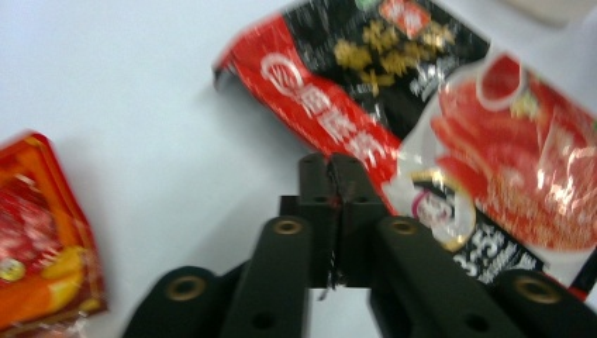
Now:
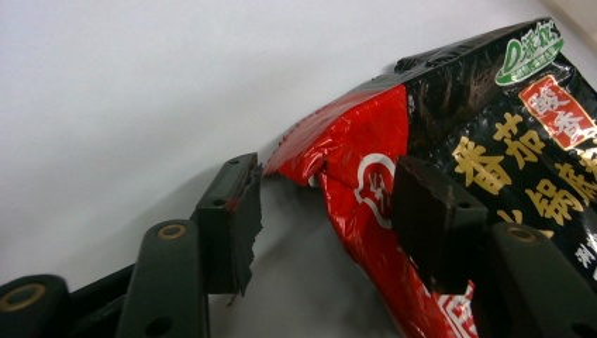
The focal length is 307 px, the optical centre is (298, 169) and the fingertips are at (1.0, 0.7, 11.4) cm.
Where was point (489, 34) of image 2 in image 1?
out of view
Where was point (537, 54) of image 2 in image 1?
out of view
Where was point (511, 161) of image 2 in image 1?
[374, 51]
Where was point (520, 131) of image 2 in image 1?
[382, 35]
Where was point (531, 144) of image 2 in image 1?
[390, 41]
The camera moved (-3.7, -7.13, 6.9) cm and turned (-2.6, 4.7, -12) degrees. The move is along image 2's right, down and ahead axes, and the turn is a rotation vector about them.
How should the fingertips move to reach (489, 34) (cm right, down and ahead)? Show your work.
In image 1: out of view, so can't triangulate
Depth ≈ 13.1 cm
Right of the camera = (x − centre x) × depth / focal length = (489 − 298) × 13.1 / 307 = 8.2 cm
Down from the camera = (y − centre y) × depth / focal length = (34 − 169) × 13.1 / 307 = -5.8 cm
From the fingertips = (right, down, depth) − fingertips = (8.2, -5.8, 13.1) − (1.0, 0.7, 11.4) = (7.2, -6.5, 1.7) cm
Would the fingertips close on that exact spot? no
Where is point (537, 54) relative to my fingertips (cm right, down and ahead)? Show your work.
In image 1: out of view, so can't triangulate
Depth ≈ 13.1 cm
Right of the camera = (x − centre x) × depth / focal length = (537 − 298) × 13.1 / 307 = 10.2 cm
Down from the camera = (y − centre y) × depth / focal length = (54 − 169) × 13.1 / 307 = -4.9 cm
From the fingertips = (right, down, depth) − fingertips = (10.2, -4.9, 13.1) − (1.0, 0.7, 11.4) = (9.2, -5.6, 1.7) cm
Would the fingertips close on that exact spot? no
